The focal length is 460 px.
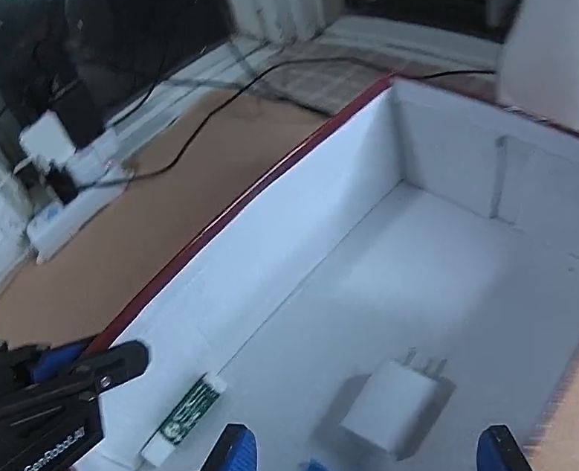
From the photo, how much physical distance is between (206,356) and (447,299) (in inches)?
6.36

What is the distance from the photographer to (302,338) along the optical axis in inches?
11.71

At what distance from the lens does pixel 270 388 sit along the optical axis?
10.97 inches

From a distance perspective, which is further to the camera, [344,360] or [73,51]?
[73,51]

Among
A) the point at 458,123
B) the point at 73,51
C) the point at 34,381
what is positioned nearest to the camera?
the point at 34,381

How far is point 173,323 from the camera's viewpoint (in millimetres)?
248

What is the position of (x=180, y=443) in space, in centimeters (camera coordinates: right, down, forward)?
(-7.4, 12.9, 26.8)

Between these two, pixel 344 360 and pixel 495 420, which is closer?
pixel 495 420

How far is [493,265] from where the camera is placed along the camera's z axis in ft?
0.974

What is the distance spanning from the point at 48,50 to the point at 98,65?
0.402 ft

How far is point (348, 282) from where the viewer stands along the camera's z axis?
0.317 meters

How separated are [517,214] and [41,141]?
45.2cm

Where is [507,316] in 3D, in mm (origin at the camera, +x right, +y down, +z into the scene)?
(139, 50, 268)

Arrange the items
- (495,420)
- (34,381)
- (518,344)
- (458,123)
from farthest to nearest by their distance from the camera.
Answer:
(458,123) > (518,344) > (495,420) > (34,381)

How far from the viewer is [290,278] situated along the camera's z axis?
0.316m

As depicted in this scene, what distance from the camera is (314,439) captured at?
0.249 m

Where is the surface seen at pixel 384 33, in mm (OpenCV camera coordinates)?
(114, -271, 561)

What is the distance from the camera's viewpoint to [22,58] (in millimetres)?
404

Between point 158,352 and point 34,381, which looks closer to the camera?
point 34,381

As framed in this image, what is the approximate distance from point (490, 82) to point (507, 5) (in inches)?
4.85

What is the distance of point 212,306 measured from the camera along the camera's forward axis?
0.269m

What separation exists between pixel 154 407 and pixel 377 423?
0.446 feet

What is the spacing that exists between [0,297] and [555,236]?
1.743 feet
